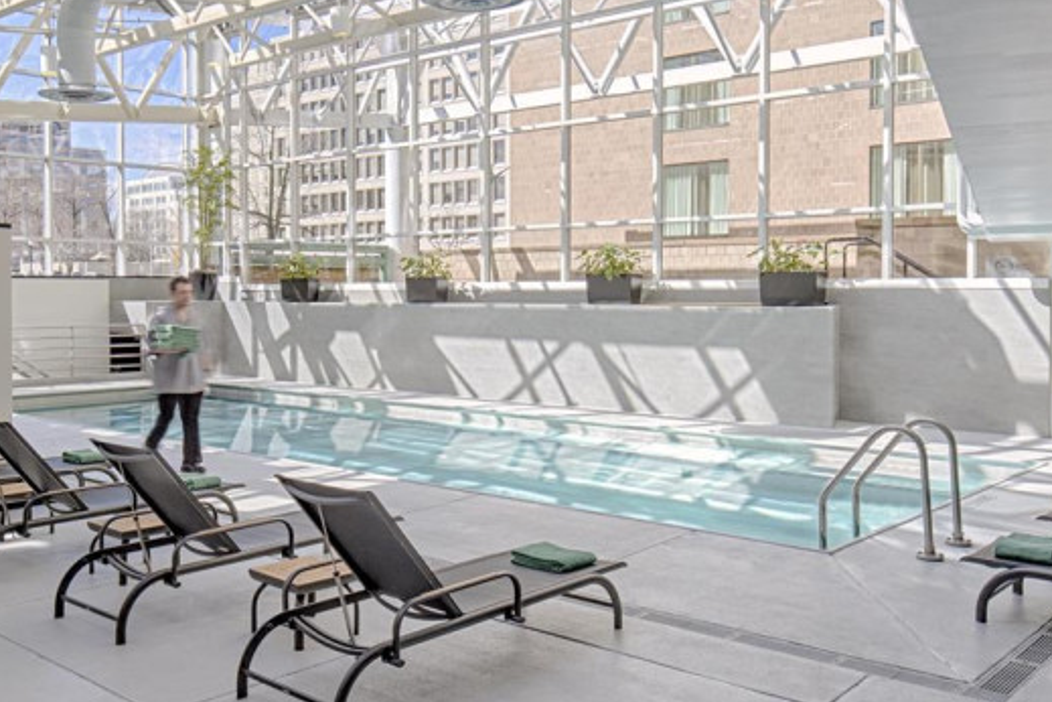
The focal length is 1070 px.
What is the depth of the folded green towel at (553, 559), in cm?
488.7
